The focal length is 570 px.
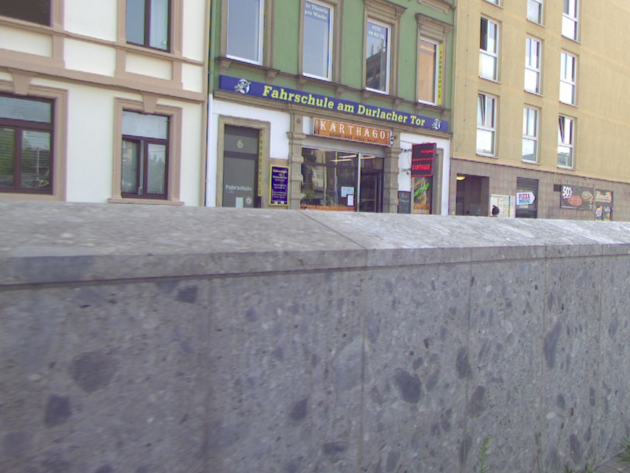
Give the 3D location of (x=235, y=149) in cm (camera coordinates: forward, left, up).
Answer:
(1458, 200, 213)

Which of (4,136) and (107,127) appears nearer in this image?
(4,136)

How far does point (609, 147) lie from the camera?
2641cm

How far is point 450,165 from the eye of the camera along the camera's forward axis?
19.5 m

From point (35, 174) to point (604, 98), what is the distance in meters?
24.4

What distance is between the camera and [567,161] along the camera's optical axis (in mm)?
24366

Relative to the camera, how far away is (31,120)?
1174cm

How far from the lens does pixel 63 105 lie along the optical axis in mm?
11887

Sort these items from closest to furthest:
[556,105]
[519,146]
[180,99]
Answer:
1. [180,99]
2. [519,146]
3. [556,105]

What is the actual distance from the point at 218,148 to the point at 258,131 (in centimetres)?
139

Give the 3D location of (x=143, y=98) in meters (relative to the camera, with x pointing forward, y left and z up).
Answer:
(12.87, 3.80, 2.97)

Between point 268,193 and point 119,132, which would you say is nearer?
point 119,132

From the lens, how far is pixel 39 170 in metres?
11.9

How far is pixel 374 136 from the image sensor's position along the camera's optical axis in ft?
55.8

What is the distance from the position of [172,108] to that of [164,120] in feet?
1.51

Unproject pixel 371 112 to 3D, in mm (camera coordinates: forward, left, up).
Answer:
(16942, -1728, 3567)

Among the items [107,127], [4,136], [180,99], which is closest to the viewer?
[4,136]

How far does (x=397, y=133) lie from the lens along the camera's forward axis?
17.8 m

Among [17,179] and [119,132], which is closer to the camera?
[17,179]

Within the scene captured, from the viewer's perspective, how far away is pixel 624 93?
89.2 feet

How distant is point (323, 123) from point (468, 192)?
8.75m

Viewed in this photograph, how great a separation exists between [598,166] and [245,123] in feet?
61.3

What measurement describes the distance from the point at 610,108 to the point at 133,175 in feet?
75.1
